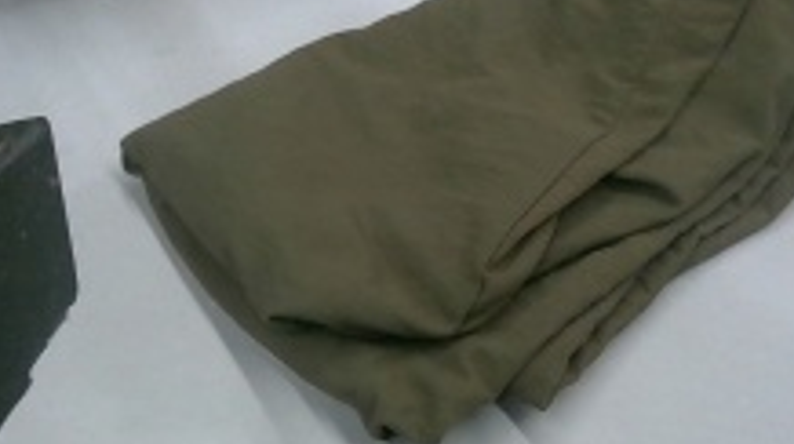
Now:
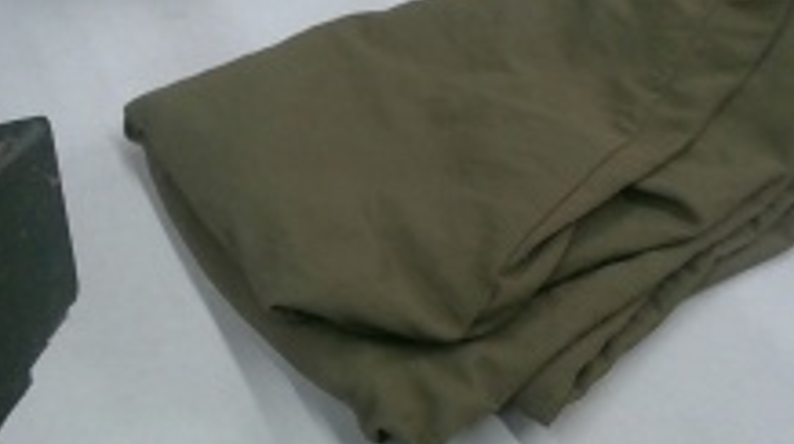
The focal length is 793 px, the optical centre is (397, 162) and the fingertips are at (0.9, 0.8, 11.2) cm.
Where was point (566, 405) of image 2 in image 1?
[560, 389]
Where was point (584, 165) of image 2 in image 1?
[563, 158]
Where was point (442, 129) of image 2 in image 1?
[424, 135]
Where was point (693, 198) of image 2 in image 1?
[672, 180]
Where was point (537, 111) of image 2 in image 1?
[515, 110]
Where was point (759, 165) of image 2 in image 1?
[735, 143]
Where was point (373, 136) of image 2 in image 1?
[359, 148]
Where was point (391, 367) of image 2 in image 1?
[389, 366]
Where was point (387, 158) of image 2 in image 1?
[374, 168]
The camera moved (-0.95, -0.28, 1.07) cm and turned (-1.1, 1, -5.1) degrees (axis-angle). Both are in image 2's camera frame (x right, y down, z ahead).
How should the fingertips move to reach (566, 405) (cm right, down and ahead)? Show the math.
Same point in image 1: (560, 389)
Lens distortion: small
Without the rotation = (560, 389) rotated by (1.1, -1, 5.1) degrees = (525, 385)
Shift in x = 525 − 566 = -41 px
Pixels from centre = 525 − 397 = 128 px
Depth = (focal length × move right − pixels from centre × move ahead) / shift = (793 × (-0.95) − 128 × 1.07) / (-41) = (-753.35 − 136.96) / (-41) = -890.31 / (-41) = 21.7 cm
Right of the camera = (x − centre x) × depth / focal length = (566 − 397) × 21.7 / 793 = 4.6 cm
Down from the camera = (y − centre y) × depth / focal length = (405 − 162) × 21.7 / 793 = 6.6 cm
Offset = (right, down, depth) − fingertips = (4.6, 6.6, 21.7) − (0.9, 0.8, 11.2) = (3.7, 5.8, 10.5) cm
Would closing now pinch that exact spot? no
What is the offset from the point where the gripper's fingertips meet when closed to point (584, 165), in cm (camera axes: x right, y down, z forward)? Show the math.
Same point in image 1: (563, 158)
Lens distortion: small
Without the rotation = (563, 158) rotated by (1.1, -1, 5.1) degrees = (549, 157)
Shift in x = 549 − 584 = -35 px
Pixels from centre = 549 − 397 = 152 px
Depth = (focal length × move right − pixels from centre × move ahead) / shift = (793 × (-0.95) − 152 × 1.07) / (-35) = (-753.35 − 162.64) / (-35) = -915.99 / (-35) = 26.2 cm
Right of the camera = (x − centre x) × depth / focal length = (584 − 397) × 26.2 / 793 = 6.2 cm
Down from the camera = (y − centre y) × depth / focal length = (165 − 162) × 26.2 / 793 = 0.1 cm
Offset = (right, down, depth) − fingertips = (6.2, 0.1, 26.2) − (0.9, 0.8, 11.2) = (5.3, -0.7, 15.0) cm
Would closing now pinch that exact spot? no
